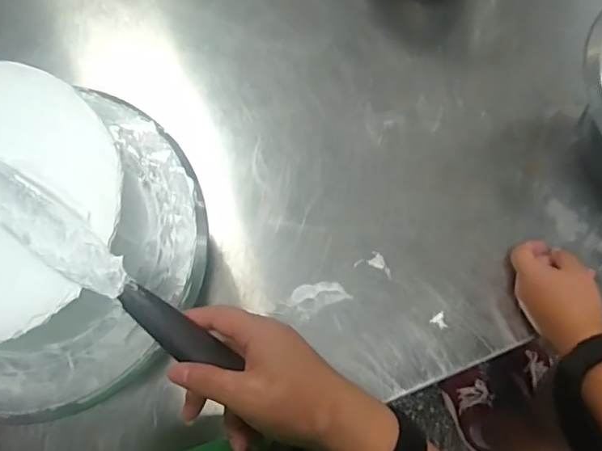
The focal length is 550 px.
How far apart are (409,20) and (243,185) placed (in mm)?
317

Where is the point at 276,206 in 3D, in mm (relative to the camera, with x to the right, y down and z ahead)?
(-28, -22, 618)

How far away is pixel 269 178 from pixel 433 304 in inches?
9.02

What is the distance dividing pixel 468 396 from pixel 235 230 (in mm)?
859

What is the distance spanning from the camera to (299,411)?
0.306 meters

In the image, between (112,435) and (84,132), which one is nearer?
(84,132)

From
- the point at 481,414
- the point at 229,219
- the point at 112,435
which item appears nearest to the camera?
the point at 112,435

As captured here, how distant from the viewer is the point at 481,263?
0.614m

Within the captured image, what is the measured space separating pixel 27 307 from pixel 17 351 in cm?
11.7

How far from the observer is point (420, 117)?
2.156 feet

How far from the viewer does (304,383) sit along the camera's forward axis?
12.19 inches

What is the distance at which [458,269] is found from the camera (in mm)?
613

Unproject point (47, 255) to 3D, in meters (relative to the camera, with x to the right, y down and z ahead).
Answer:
(-0.165, 0.020, 0.346)

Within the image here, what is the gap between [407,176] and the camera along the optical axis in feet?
2.099

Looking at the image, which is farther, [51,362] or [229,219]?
[229,219]

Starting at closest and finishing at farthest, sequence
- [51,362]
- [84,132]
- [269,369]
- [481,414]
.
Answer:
[269,369] < [84,132] < [51,362] < [481,414]

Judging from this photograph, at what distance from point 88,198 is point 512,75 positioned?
1.800ft

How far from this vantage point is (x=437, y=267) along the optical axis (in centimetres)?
61.3

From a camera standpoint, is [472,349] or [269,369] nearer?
[269,369]

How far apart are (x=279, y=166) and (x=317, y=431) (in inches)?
14.88

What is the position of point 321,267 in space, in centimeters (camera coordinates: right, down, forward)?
(2.2, 4.6, 60.0)

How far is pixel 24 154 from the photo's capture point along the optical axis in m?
0.370

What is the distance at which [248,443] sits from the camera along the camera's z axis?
1.094ft
